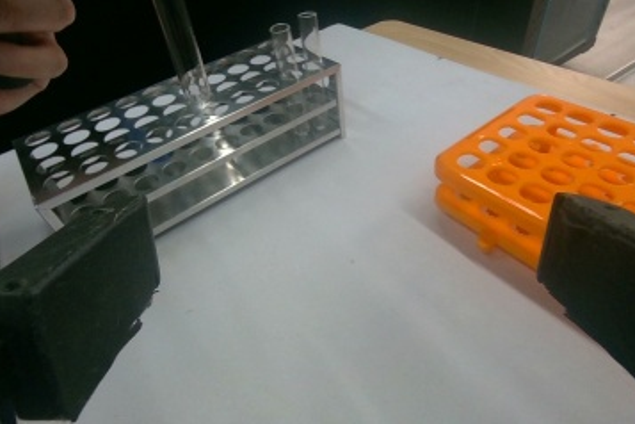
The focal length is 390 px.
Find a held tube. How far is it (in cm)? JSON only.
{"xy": [178, 41], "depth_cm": 27.1}
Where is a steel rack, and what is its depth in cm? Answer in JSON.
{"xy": [184, 130], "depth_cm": 27.6}
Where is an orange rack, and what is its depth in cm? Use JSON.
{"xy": [584, 157], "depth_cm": 24.3}
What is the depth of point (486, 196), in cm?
23.4
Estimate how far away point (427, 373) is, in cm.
20.6
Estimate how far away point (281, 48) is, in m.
0.30
